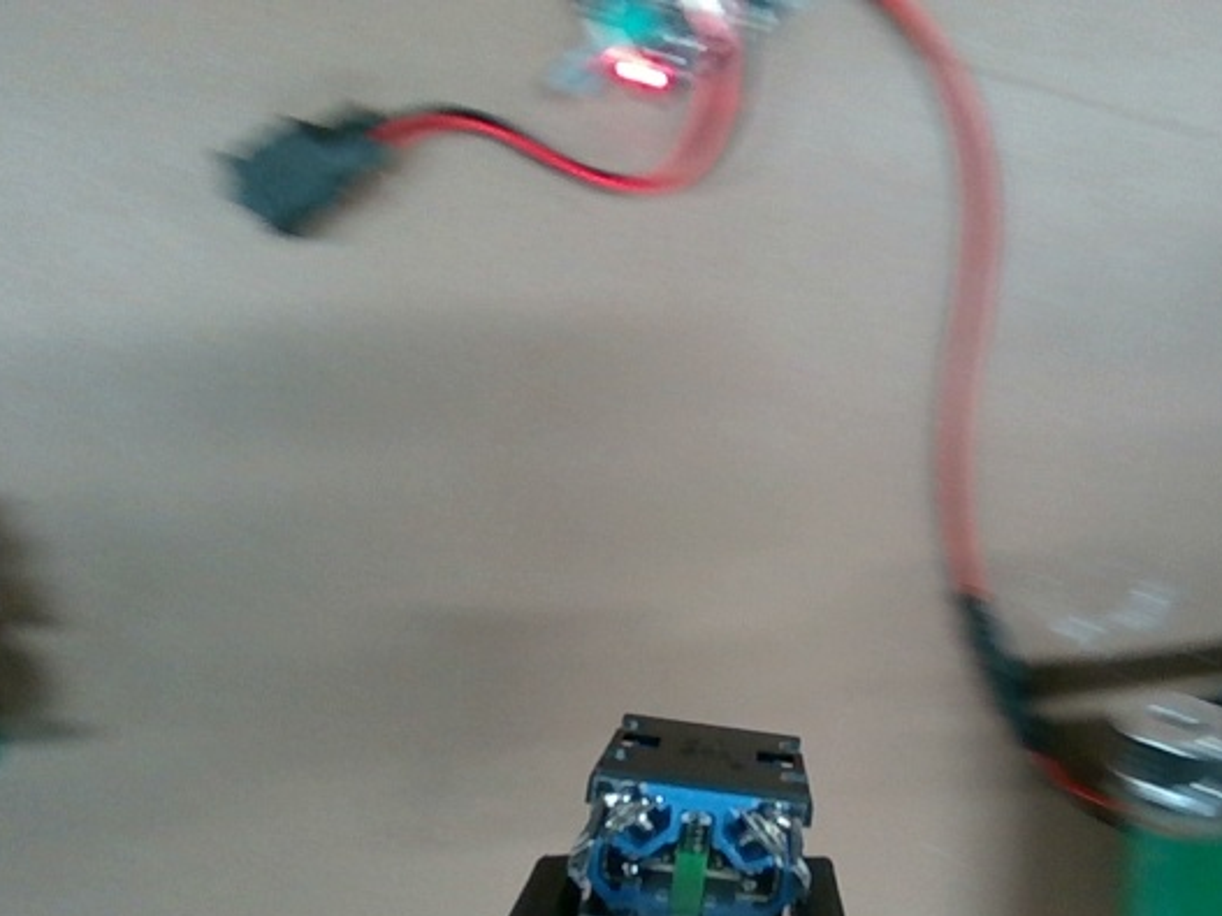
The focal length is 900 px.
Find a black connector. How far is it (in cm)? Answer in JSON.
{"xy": [304, 168], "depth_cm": 21.5}
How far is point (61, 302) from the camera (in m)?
0.233
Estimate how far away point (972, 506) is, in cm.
26.6
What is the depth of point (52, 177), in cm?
22.3
